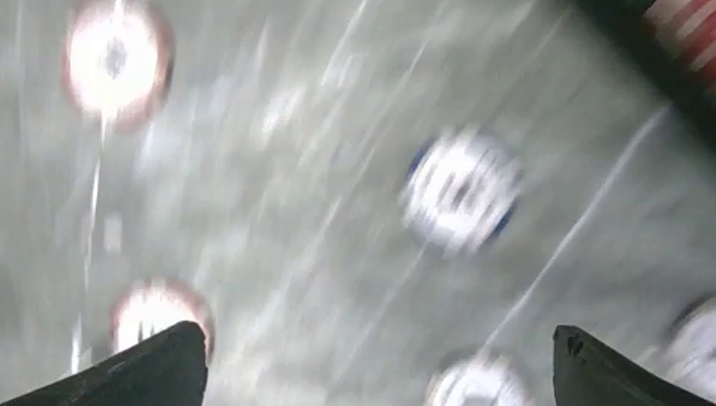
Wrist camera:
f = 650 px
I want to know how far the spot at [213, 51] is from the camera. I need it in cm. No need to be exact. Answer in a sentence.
From where the picture was taken, the spot at [213, 51] is about 24cm away.
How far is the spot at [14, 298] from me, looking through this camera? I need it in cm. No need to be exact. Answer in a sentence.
Measured from the camera, the spot at [14, 298] is 26cm away.
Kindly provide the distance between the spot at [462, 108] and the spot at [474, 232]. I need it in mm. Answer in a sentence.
The spot at [474, 232] lies at a distance from the spot at [462, 108] of about 44mm.
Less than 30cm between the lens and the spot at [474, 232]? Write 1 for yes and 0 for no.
1
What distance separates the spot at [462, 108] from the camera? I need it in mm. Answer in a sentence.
The spot at [462, 108] lies at roughly 231mm from the camera.
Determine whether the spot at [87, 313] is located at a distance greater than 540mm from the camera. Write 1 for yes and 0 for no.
0
